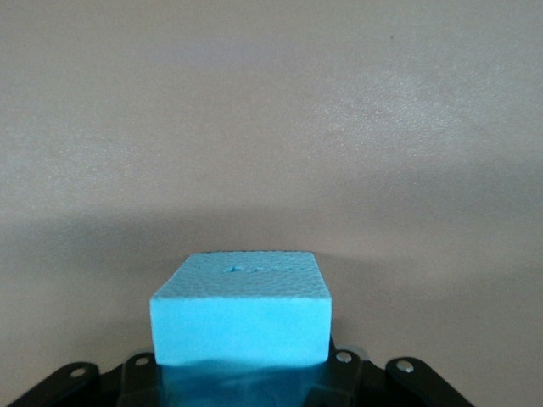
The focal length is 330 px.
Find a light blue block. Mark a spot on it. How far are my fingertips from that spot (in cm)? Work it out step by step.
Where the fingertips would meet: at (251, 324), depth ~ 16.4 cm
Light blue block: at (232, 309), depth ~ 10.3 cm
Ahead = object depth - fingertip depth = 10.3 - 16.4 = -6.1 cm
Right of the fingertips ~ -0.2 cm
Down from the fingertips ~ -2.7 cm
Total distance = sqrt(ahead**2 + right**2 + down**2) = sqrt((-6.1)**2 + (-0.2)**2 + (-2.7)**2) = 6.7 cm
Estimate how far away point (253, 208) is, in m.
0.160
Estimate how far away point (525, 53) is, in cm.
15.5
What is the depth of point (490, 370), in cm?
16.8
